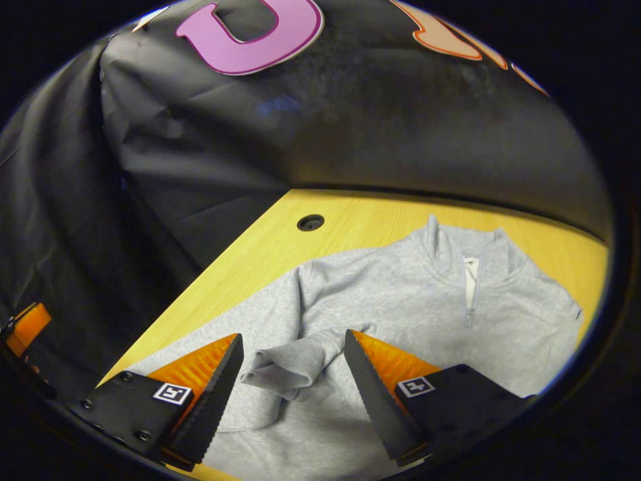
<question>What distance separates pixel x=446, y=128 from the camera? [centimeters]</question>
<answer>34.0 centimeters</answer>
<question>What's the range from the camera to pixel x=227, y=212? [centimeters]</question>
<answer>73.6 centimeters</answer>
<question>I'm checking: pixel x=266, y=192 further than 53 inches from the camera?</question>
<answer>No</answer>
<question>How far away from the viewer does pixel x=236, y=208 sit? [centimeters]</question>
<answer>72.8 centimeters</answer>
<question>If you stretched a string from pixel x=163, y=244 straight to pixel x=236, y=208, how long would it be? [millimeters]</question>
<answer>472 millimeters</answer>
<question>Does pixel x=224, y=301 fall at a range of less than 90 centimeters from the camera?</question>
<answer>Yes</answer>
